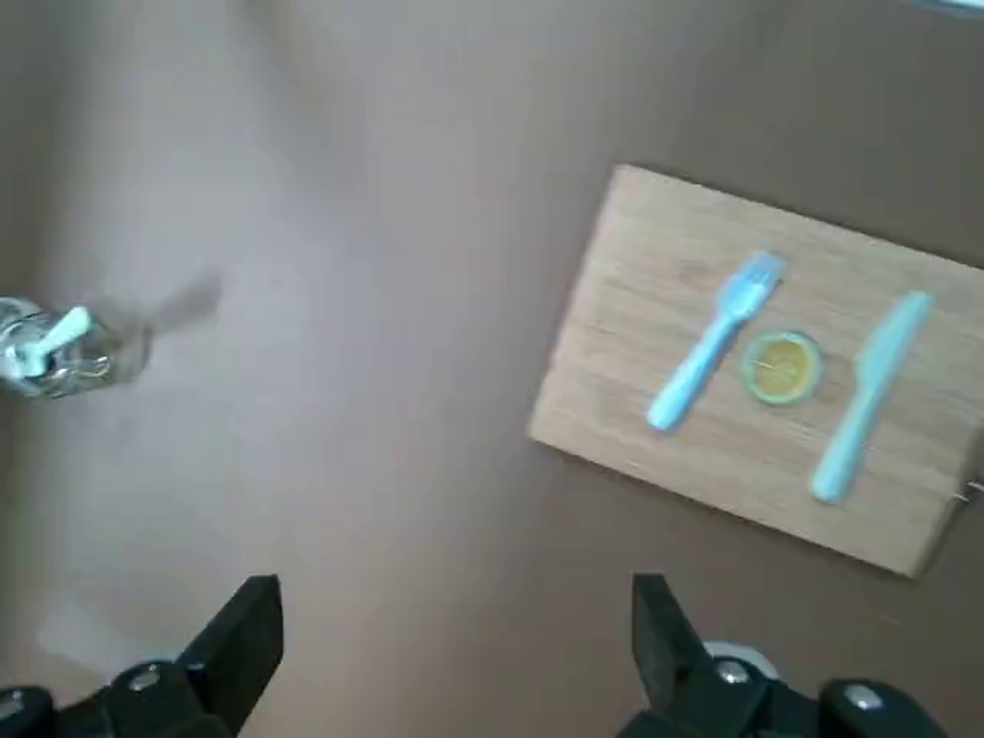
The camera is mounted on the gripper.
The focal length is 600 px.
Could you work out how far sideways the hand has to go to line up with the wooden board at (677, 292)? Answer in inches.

right: 6.1 in

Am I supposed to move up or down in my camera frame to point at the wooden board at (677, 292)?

up

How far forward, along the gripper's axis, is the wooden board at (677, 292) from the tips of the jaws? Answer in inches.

about 13.3 in

